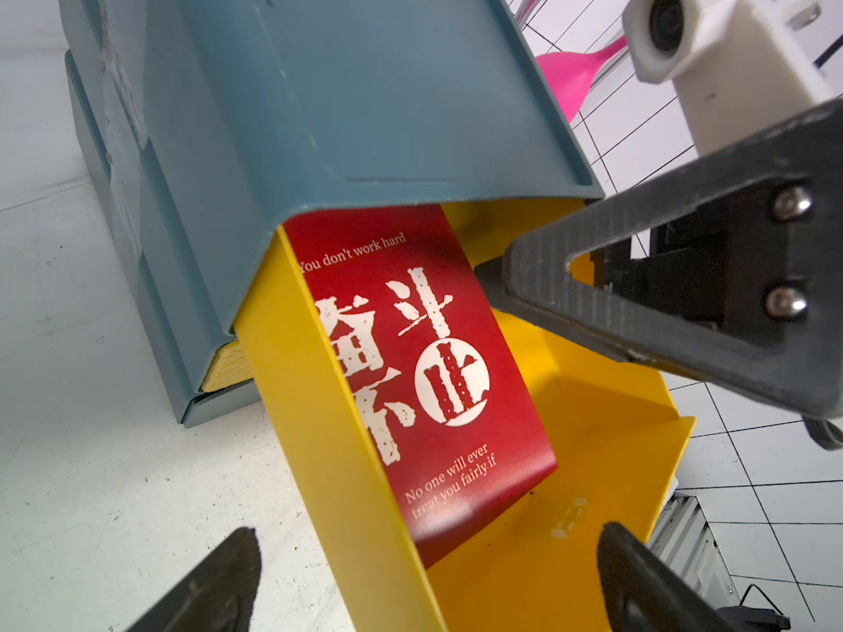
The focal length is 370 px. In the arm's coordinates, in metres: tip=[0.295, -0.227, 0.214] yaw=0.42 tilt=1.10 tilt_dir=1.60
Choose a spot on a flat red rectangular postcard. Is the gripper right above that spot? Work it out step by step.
Flat red rectangular postcard: at (422, 371)
Where the gripper would land: (231, 542)
Gap right in the image ≈ 0.016 m
Gap up in the image ≈ 0.054 m
Image right, in the arm's axes = (cos(yaw), sin(yaw)) = (cos(0.42), sin(0.42)) = (0.913, 0.408)
Image up, in the arm's axes = (-sin(yaw), cos(yaw)) = (-0.408, 0.913)
Move = gap right × image right + gap up × image up = 0.016 × (0.913, 0.408) + 0.054 × (-0.408, 0.913) = (-0.007, 0.056) m
Target = tip + move = (0.295, -0.227) + (-0.007, 0.056) = (0.288, -0.171) m
Length of the move = √((-0.007)² + 0.056²) = 0.056 m
Lined up (within 0.02 m)? 0.056 ≥ 0.02, so no
